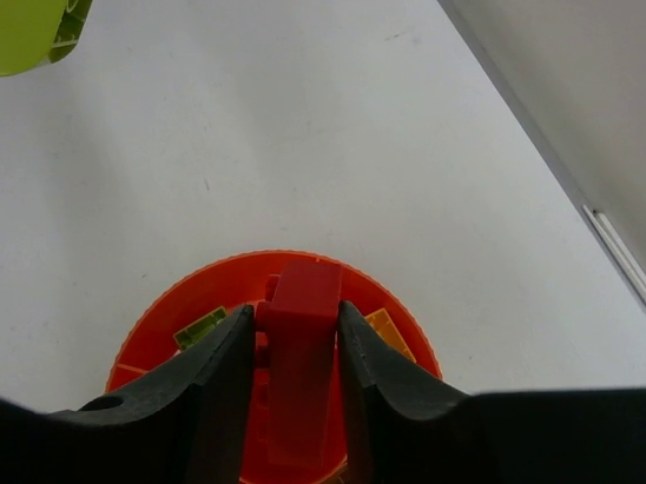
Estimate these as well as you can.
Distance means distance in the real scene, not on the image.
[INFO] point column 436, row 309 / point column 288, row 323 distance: 0.218 meters.
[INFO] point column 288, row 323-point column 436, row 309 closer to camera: Point column 288, row 323.
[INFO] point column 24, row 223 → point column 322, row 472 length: 0.273 meters.
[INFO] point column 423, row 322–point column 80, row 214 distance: 0.252 meters.
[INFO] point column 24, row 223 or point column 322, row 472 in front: Point column 322, row 472.
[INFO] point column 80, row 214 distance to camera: 0.324 meters.
